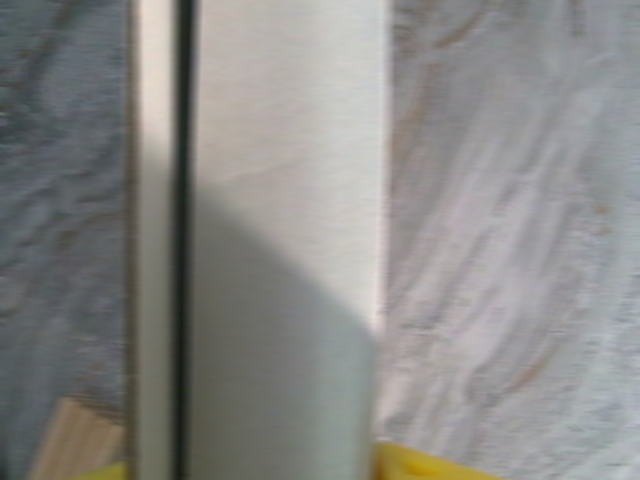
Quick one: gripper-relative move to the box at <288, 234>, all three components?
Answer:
right: 0.2 cm, then up: 4.8 cm, then back: 0.2 cm
